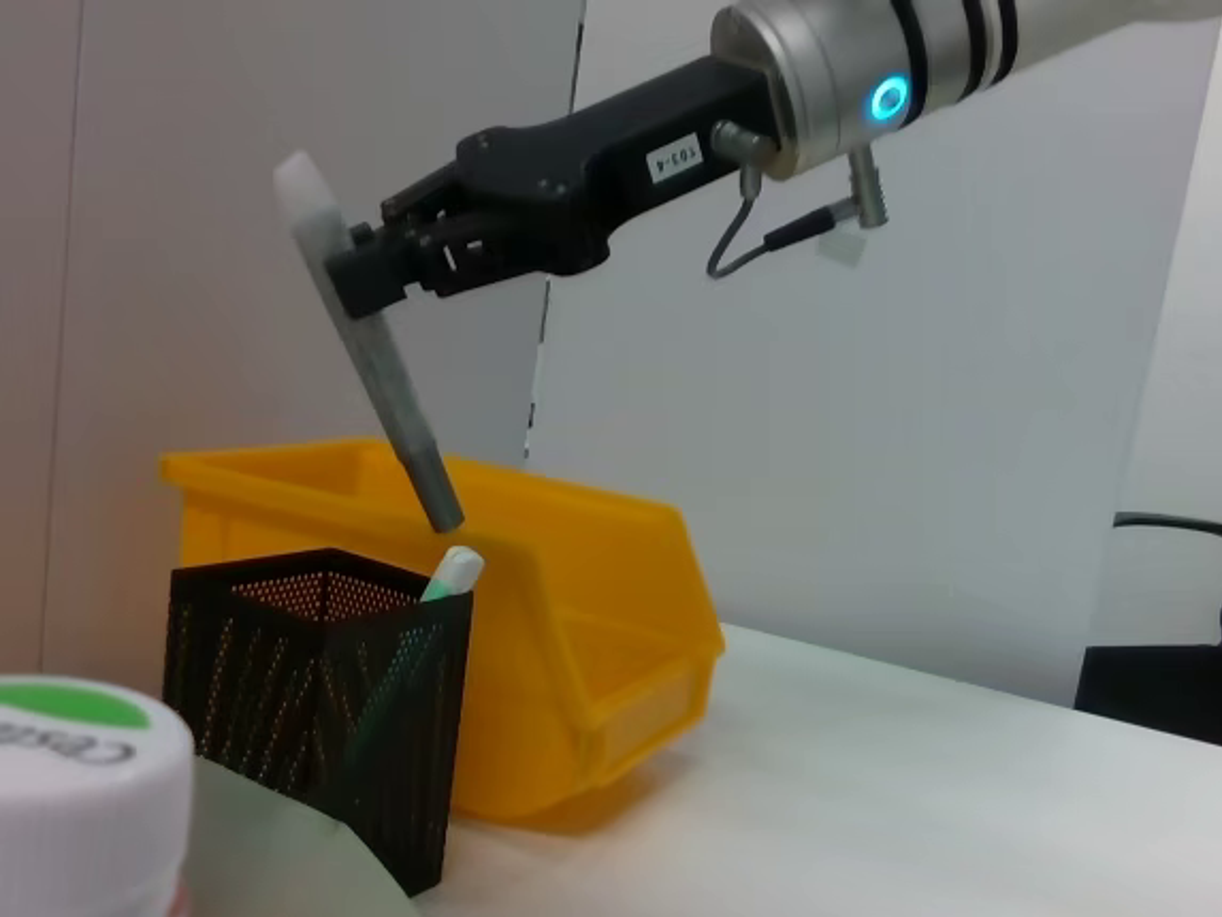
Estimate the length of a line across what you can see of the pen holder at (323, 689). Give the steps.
True size ≈ 9.6 cm
Edge pixels: (165, 697), (458, 732)
Size in the image = sqrt((458 - 165)^2 + (732 - 697)^2) = 295 px
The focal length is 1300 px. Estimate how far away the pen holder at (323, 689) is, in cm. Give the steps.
Depth = focal length * true size / size in the image = 1300 * 9.6 / 295 = 42.3 cm
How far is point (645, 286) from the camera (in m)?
0.889
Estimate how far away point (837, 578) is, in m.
0.883
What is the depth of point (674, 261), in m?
0.881
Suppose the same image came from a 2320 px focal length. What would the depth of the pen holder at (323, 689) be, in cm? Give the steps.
Depth = focal length * true size / size in the image = 2320 * 9.6 / 295 = 75.5 cm
